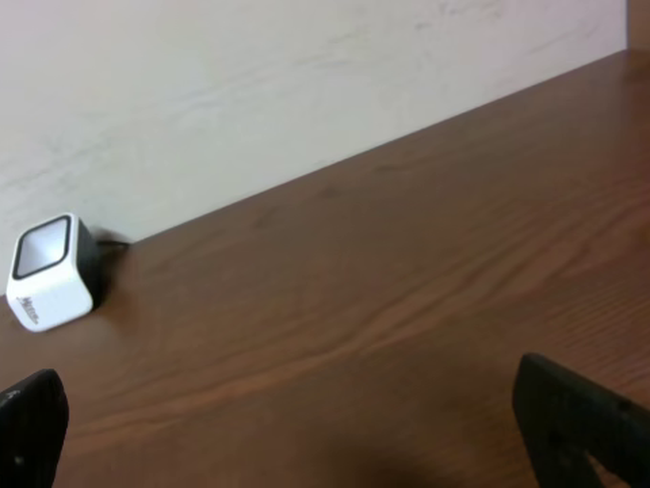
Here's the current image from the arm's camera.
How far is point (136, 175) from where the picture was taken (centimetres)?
56 cm
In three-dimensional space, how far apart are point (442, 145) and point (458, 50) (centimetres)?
13 cm
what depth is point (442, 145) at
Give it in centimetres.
56 cm
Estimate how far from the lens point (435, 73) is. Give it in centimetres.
58 cm
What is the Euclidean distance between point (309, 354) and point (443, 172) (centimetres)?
27 cm
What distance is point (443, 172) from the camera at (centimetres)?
50 cm
